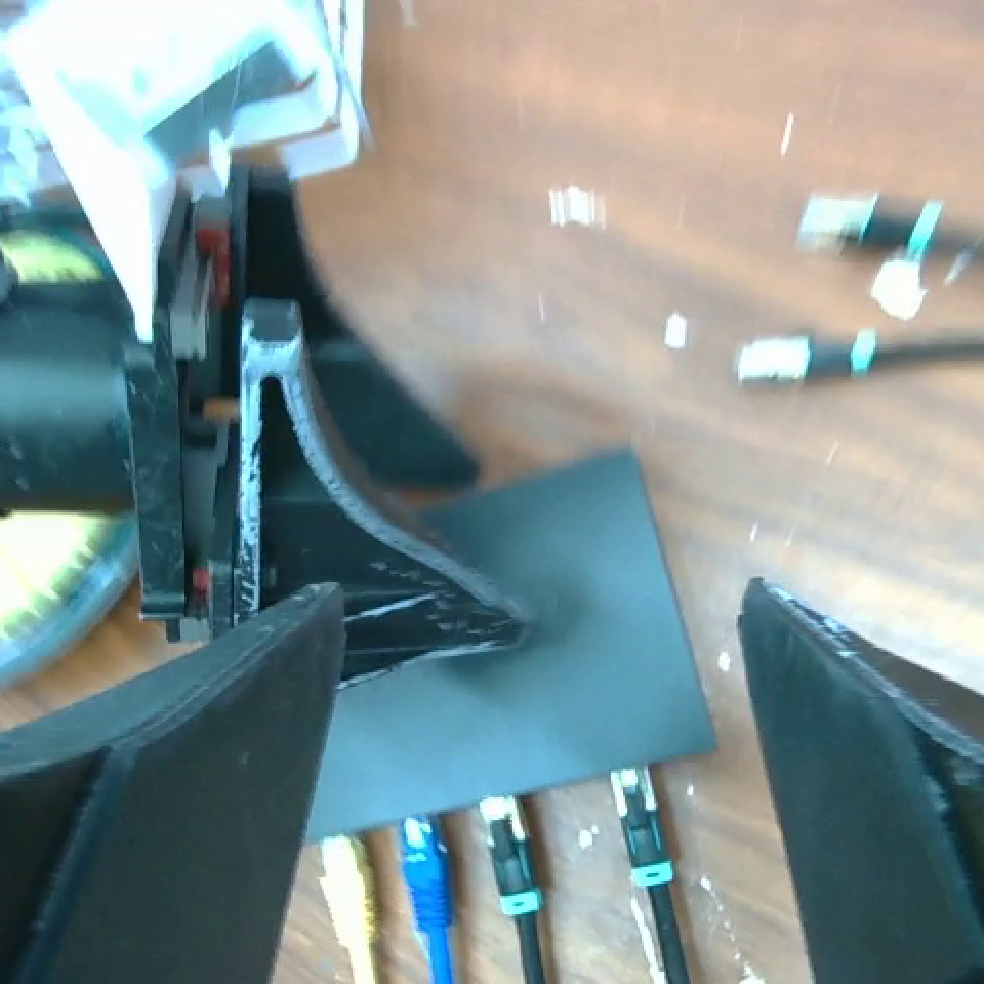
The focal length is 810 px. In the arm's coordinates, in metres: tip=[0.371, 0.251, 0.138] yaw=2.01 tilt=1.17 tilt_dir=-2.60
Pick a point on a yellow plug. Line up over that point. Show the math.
Yellow plug: at (349, 886)
Where the gripper would land: (625, 655)
Gap right in the image ≈ -0.096 m
Gap up in the image ≈ -0.072 m
Image right, in the arm's axes = (cos(yaw), sin(yaw)) = (cos(2.01), sin(2.01)) = (-0.425, 0.905)
Image up, in the arm's axes = (-sin(yaw), cos(yaw)) = (-0.905, -0.425)
Move = gap right × image right + gap up × image up = -0.096 × (-0.425, 0.905) + (-0.072) × (-0.905, -0.425) = (0.106, -0.056) m
Target = tip + move = (0.371, 0.251) + (0.106, -0.056) = (0.477, 0.195) m
Distance to move = √(0.106² + (-0.056)²) = 0.120 m
Lined up before moving (within 0.02 m)? 0.120 ≥ 0.02, so no
